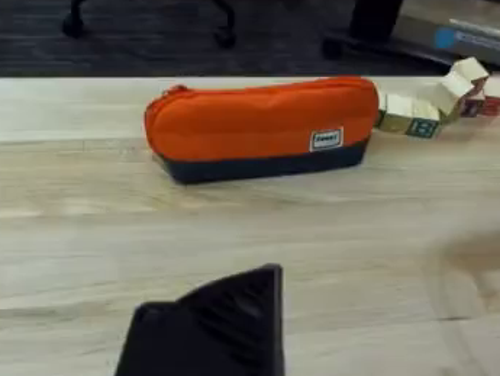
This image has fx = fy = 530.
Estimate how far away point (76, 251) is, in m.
0.487
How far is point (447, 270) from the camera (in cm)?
52.8
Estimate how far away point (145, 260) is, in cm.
49.2
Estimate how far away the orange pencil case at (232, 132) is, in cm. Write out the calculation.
Physical span ≈ 23.1 cm
Opposite edges: (146, 137), (374, 124)
Span in the image = √((374 - 146)² + (137 - 124)²) = 228 px
Distance from the camera = focal length × physical span / span in the image = 530 × 23.1 / 228 = 53.7 cm
